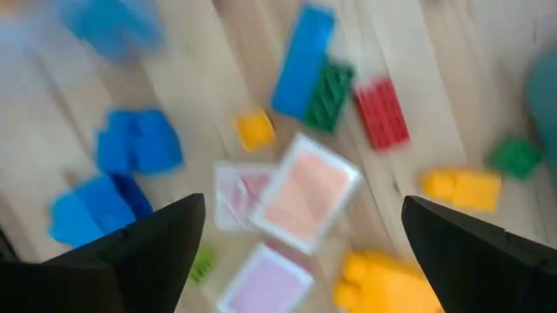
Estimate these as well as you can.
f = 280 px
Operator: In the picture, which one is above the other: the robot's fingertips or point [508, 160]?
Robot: Point [508, 160].
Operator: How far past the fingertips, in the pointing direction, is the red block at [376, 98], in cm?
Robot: 15.9
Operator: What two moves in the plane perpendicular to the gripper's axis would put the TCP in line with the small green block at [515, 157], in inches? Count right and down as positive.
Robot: 8.0, 1.3
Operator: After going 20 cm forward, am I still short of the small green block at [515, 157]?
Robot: No.
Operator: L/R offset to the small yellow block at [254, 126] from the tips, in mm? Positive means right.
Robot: -33
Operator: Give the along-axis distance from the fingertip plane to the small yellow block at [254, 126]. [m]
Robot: 0.164
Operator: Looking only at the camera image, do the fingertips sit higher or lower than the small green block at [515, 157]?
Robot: Lower.
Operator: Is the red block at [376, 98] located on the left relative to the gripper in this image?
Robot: No.
